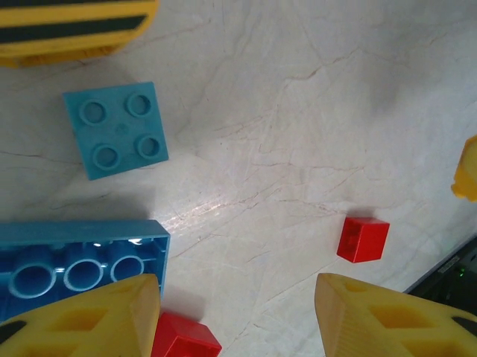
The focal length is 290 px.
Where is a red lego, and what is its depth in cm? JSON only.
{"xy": [182, 338], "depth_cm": 13.9}
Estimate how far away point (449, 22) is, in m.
0.245
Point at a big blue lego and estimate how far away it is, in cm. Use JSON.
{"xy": [82, 257], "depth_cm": 10.8}
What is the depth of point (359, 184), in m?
0.227
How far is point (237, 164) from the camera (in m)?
0.162
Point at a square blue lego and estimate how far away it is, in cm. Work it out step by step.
Position in the image: (115, 130)
Edge pixels: (76, 137), (160, 116)
Apparent size = √((160 - 76)² + (137 - 116)²) = 87 px
Actual size ≈ 3.1 cm
Distance from the camera = focal length × actual size / apparent size = 290 × 3.1 / 87 = 10.3 cm
